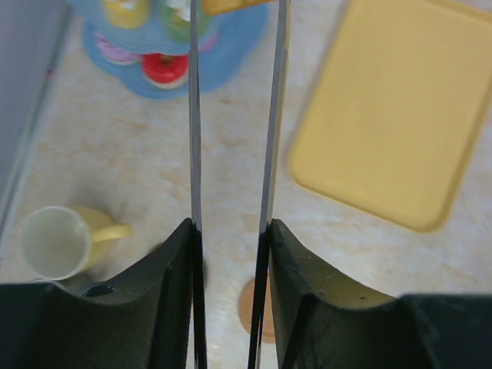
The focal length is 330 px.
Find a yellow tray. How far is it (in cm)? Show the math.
Pixel: (416, 57)
Endpoints: (321, 72), (479, 132)
Span in the image = sqrt((479 - 321)**2 + (132 - 72)**2) = 169 px
Real span ~ 22.5 cm
Distance = focal length * real span / span in the image = 330 * 22.5 / 169 = 43.9 cm
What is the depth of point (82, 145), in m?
0.47
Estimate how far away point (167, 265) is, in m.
0.09
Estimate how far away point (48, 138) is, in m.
0.47
